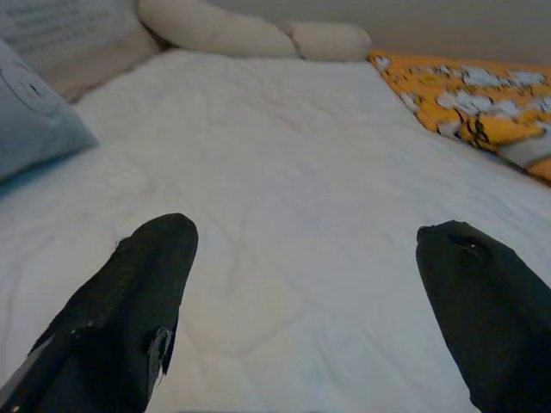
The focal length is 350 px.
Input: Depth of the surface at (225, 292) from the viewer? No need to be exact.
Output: 35 cm, roughly.
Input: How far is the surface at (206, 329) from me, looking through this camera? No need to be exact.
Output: 31 cm.
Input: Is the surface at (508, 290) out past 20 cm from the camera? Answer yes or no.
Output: No.
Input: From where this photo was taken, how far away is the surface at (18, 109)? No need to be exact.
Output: 44 cm or so.
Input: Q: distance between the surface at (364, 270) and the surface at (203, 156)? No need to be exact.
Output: It's about 32 cm.
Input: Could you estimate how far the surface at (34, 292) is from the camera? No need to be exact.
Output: The surface at (34, 292) sits about 33 cm away.
